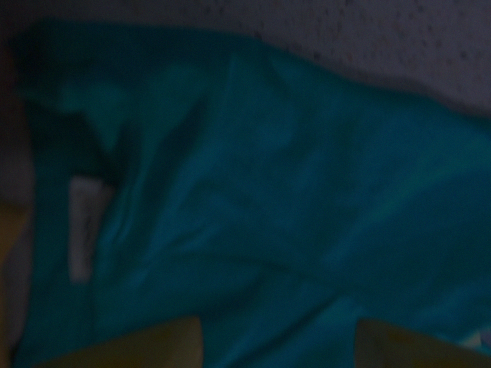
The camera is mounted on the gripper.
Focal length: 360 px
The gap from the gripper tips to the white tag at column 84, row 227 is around 9.2 cm.
